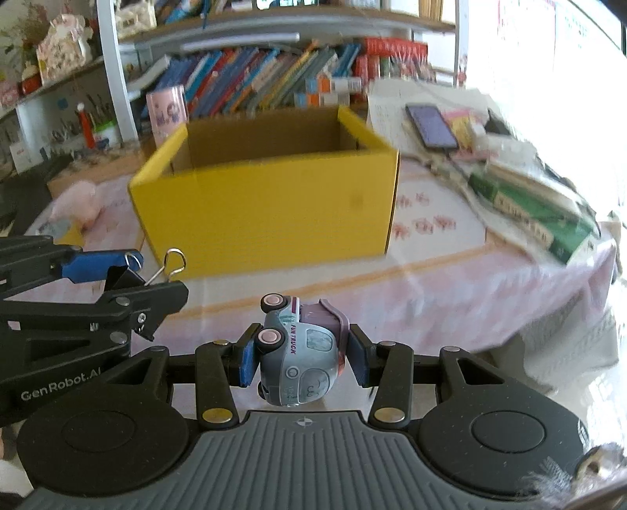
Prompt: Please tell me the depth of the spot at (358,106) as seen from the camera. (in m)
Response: Around 0.714 m

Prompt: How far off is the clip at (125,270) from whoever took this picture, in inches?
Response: Around 5.2 in

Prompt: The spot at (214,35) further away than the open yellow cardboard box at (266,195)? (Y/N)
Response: Y

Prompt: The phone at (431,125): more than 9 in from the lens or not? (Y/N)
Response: Y

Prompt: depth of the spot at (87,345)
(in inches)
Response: Around 3.0 in

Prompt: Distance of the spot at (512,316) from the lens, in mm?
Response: Around 347 mm

